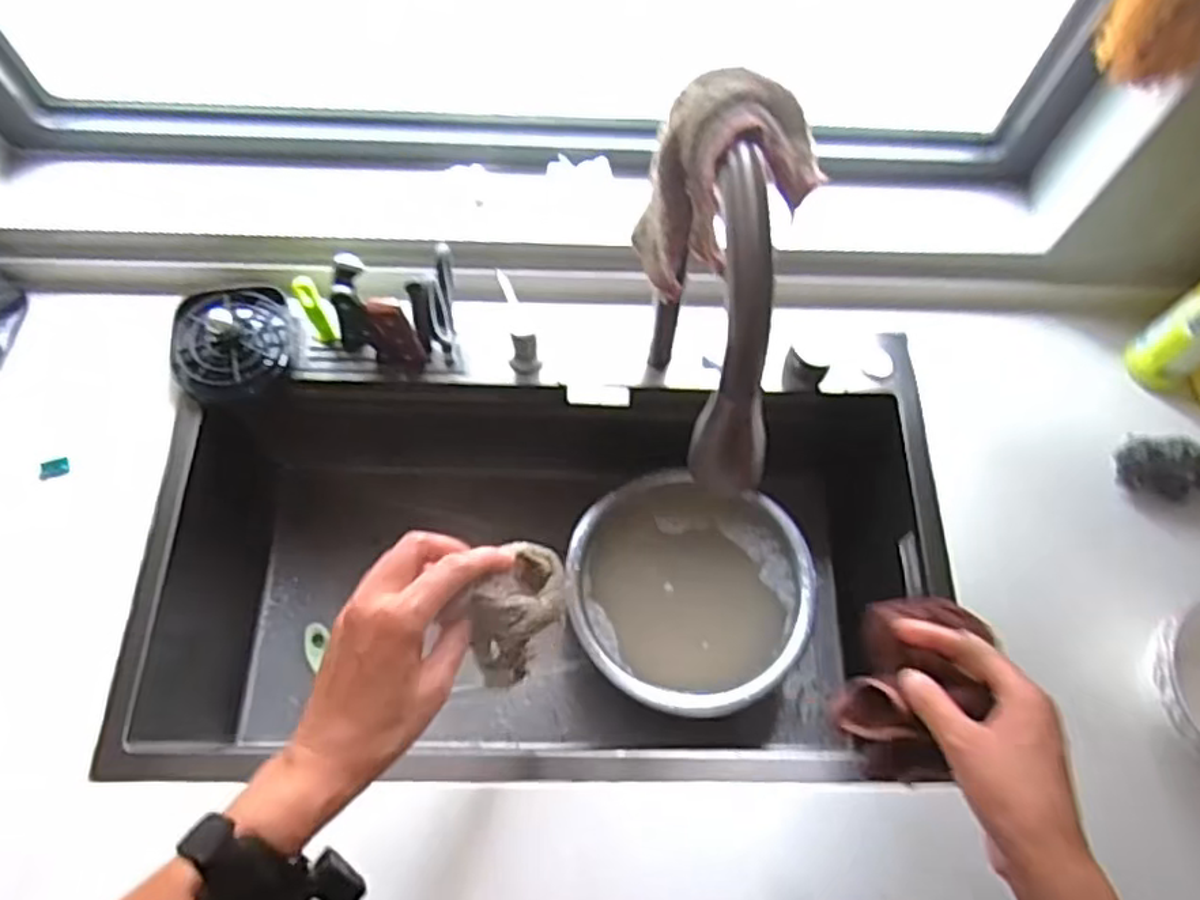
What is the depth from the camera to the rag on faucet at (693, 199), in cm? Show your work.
Opposite edges: (631, 244), (799, 103)
True span parallel to the image plane ≈ 13.7 cm
Span in pixels = √((799 - 631)² + (244 - 103)²) = 219 px
Focal length ≈ 790 px
Depth = focal length × true span / span in pixels = 790 × 13.7 / 219 = 49.4 cm
